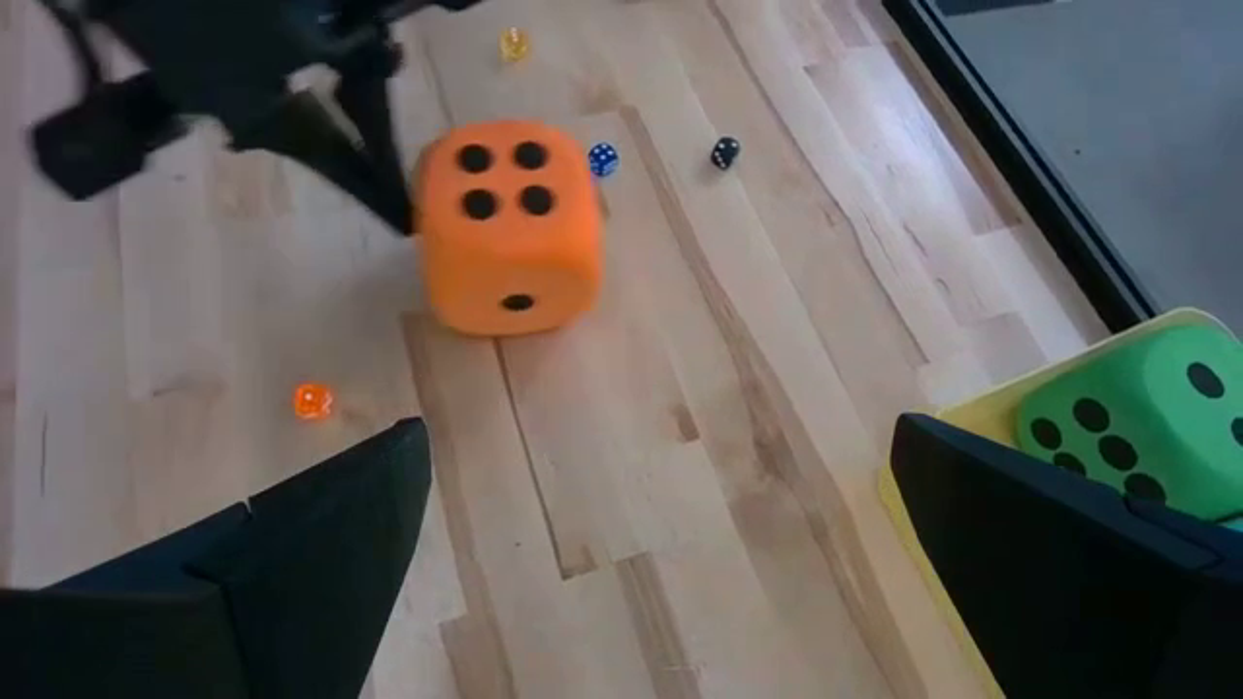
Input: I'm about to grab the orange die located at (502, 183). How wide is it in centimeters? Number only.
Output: 7.7
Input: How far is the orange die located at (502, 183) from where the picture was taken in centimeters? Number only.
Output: 27.9
